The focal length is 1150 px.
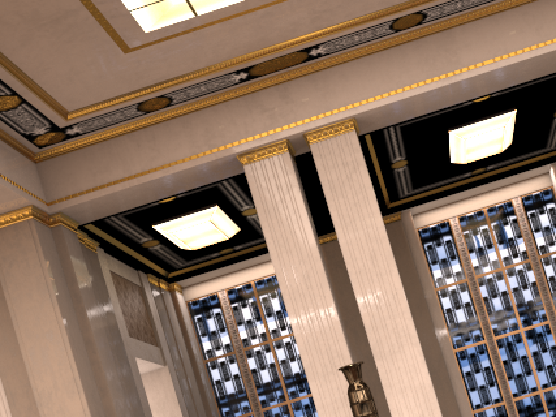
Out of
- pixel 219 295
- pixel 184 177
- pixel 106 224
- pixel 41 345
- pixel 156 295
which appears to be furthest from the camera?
pixel 219 295

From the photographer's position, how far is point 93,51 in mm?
15228

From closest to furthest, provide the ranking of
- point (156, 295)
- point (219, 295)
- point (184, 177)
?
point (184, 177) → point (156, 295) → point (219, 295)

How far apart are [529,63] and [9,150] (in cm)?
744

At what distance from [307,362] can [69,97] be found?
4827mm

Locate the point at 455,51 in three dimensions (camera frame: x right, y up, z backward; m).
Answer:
(2.55, 2.21, -17.07)

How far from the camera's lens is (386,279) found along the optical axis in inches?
658

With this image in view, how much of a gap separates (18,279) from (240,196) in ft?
15.0

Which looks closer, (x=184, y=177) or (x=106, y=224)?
(x=184, y=177)

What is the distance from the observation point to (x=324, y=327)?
1670 centimetres

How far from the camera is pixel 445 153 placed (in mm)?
21105

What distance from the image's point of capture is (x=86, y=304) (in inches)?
688

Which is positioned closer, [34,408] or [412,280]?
[34,408]

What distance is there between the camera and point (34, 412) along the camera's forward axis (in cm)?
1714

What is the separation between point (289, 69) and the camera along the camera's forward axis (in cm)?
1731

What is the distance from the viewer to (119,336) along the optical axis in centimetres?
1918

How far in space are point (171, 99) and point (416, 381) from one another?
5291mm

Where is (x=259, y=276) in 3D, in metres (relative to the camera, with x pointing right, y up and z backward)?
(-0.39, -1.43, -24.53)

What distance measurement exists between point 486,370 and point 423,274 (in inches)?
93.9

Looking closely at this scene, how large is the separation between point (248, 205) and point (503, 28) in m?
5.81

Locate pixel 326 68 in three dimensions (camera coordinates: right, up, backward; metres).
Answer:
(0.72, 1.97, -17.33)

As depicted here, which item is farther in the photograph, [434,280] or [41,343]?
[434,280]

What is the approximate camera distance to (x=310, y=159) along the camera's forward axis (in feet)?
61.0
